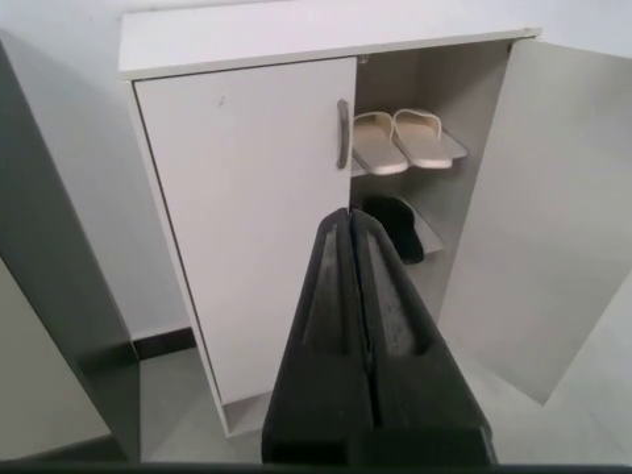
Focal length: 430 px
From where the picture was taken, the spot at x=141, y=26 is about 559 mm away.
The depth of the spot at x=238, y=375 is 761 mm.
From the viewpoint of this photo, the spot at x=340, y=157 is 542 mm away.
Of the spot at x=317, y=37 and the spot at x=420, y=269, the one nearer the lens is the spot at x=317, y=37.
